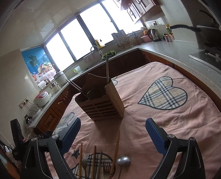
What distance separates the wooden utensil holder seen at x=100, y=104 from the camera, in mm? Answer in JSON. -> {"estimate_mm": 289}
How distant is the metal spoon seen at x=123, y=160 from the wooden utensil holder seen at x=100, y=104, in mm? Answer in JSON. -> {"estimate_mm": 192}
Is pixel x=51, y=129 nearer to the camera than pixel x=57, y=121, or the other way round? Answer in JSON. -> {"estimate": "pixel x=51, y=129"}
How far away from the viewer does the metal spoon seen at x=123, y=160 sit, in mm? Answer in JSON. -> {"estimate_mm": 163}
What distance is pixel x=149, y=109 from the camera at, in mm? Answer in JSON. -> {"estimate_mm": 275}
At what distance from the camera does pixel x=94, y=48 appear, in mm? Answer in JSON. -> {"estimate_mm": 1771}
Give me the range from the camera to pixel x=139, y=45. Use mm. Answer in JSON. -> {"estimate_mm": 1350}
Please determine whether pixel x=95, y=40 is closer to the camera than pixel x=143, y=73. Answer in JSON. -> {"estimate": false}
